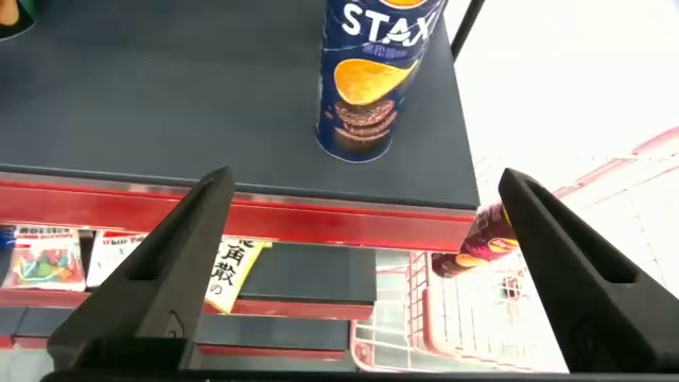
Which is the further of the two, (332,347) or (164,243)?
(332,347)

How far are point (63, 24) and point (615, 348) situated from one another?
1.473 feet

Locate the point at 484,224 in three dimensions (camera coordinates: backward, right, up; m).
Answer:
(-0.444, 0.188, -0.041)

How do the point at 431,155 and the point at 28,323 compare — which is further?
the point at 28,323

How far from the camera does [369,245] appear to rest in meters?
0.285

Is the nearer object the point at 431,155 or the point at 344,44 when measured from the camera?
the point at 344,44

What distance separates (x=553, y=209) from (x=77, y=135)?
313mm

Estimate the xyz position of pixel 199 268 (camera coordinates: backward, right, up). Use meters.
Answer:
(-0.091, -0.036, -0.020)

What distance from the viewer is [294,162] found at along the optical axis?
268mm

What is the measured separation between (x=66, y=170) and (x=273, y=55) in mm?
194

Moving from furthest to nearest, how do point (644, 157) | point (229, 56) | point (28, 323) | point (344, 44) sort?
point (28, 323)
point (644, 157)
point (229, 56)
point (344, 44)

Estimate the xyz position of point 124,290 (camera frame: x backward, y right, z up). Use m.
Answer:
(-0.071, -0.043, -0.020)

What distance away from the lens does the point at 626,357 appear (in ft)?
0.217

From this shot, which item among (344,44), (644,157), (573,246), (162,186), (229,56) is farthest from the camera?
(644,157)

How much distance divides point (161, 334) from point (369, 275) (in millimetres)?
602

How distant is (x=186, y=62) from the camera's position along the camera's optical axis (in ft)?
1.043

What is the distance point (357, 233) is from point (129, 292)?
0.697ft

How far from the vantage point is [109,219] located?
263 mm

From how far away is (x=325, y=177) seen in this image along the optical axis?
263 mm

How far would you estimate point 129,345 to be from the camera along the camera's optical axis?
6.1 cm

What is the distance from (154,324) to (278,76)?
0.921 feet

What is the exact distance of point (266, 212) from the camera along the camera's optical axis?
0.260 metres

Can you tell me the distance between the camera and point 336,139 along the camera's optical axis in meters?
0.255
